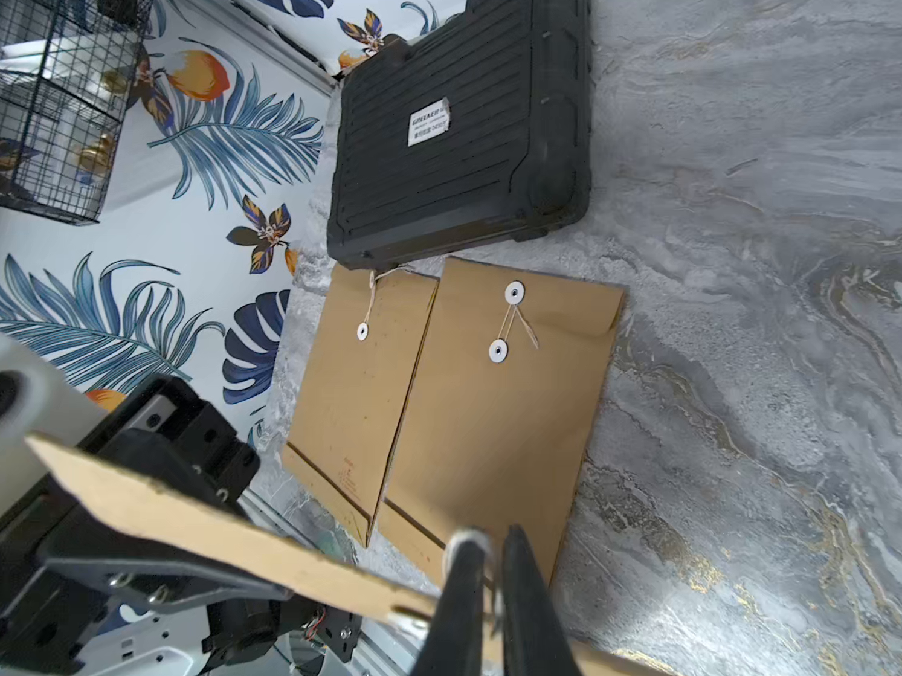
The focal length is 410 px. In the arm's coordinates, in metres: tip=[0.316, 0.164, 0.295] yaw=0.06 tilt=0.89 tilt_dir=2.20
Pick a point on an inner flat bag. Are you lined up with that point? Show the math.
Inner flat bag: at (499, 434)
Going straight down, the gripper lands at: (695, 466)
Gap right in the picture ~ -0.191 m
Gap up in the picture ~ 0.020 m
Picture right, in the arm's axes = (cos(yaw), sin(yaw)) = (cos(0.06), sin(0.06)) = (0.998, 0.060)
Picture up, in the arm's axes = (-sin(yaw), cos(yaw)) = (-0.060, 0.998)
Move = gap right * picture right + gap up * picture up = -0.191 * (0.998, 0.060) + 0.020 * (-0.060, 0.998) = (-0.192, 0.009) m
Goal = tip + move = (0.316, 0.164) + (-0.192, 0.009) = (0.124, 0.173) m
Distance to move = sqrt((-0.192)**2 + 0.009**2) = 0.192 m
Lined up (within 0.02 m)? 0.192 >= 0.02, so no
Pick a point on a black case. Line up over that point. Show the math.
Black case: at (461, 121)
Going straight down, the gripper lands at: (695, 466)
Gap right in the picture ~ -0.186 m
Gap up in the picture ~ 0.327 m
Picture right, in the arm's axes = (cos(yaw), sin(yaw)) = (cos(0.06), sin(0.06)) = (0.998, 0.060)
Picture up, in the arm's axes = (-sin(yaw), cos(yaw)) = (-0.060, 0.998)
Move = gap right * picture right + gap up * picture up = -0.186 * (0.998, 0.060) + 0.327 * (-0.060, 0.998) = (-0.205, 0.315) m
Goal = tip + move = (0.316, 0.164) + (-0.205, 0.315) = (0.111, 0.479) m
Distance to move = sqrt((-0.205)**2 + 0.315**2) = 0.376 m
Lined up before moving (within 0.02 m)? 0.376 >= 0.02, so no
